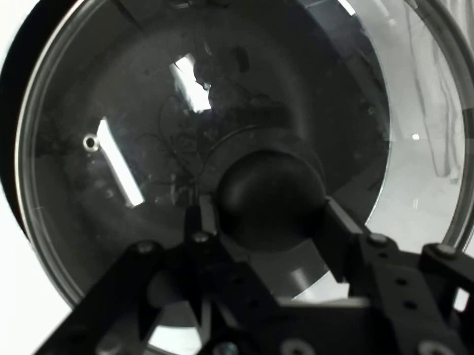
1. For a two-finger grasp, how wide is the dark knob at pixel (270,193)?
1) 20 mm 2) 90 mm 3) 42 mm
3) 42 mm
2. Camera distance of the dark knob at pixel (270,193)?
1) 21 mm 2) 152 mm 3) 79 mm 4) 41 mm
2) 152 mm
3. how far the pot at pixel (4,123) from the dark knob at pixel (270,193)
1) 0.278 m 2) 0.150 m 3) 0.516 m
2) 0.150 m
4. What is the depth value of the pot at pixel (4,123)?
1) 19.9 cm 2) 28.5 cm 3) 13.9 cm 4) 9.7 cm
1) 19.9 cm
